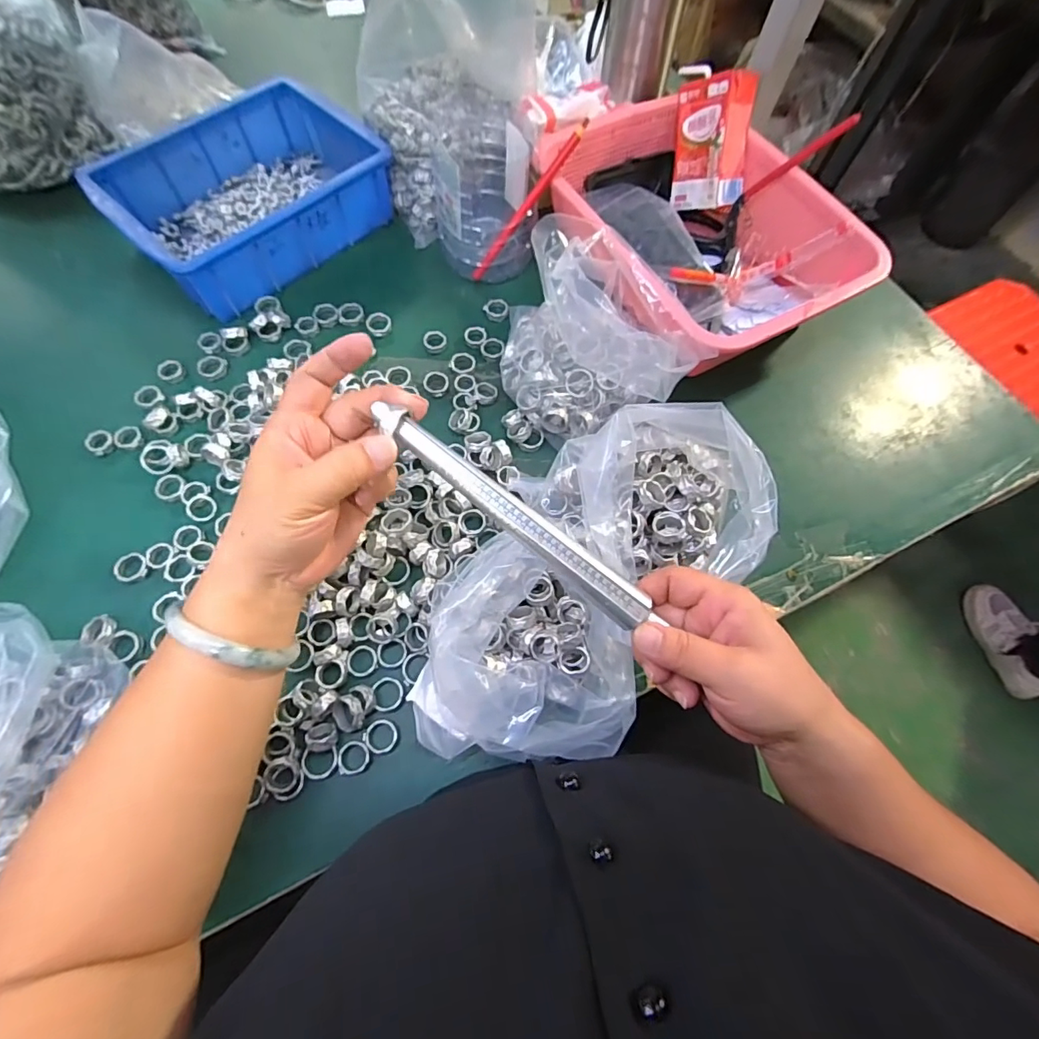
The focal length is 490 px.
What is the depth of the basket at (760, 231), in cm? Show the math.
Edge pixels: (616, 107), (799, 326)
Physical span ≈ 27.7 cm
Span in pixels = √((799 − 616)² + (326 − 107)²) = 285 px
Distance = focal length × physical span ÷ span in pixels = 490 × 27.7 ÷ 285 = 47.6 cm
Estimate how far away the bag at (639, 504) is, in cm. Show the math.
Edge pixels: (530, 501), (777, 501)
Physical span ≈ 17.5 cm
Span in pixels = 777 − 530 = 247 px
Distance = focal length × physical span ÷ span in pixels = 490 × 17.5 ÷ 247 = 34.7 cm
